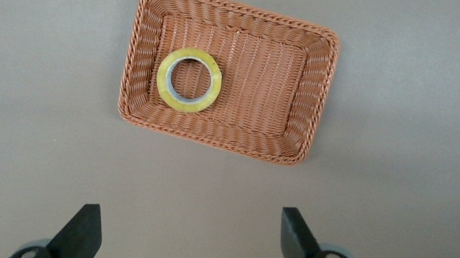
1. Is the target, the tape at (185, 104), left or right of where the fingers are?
left
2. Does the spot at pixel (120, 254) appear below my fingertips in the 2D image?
yes
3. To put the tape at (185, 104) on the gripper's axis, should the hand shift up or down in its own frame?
up
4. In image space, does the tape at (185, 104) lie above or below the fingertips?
above
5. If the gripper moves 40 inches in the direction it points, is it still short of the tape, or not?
no
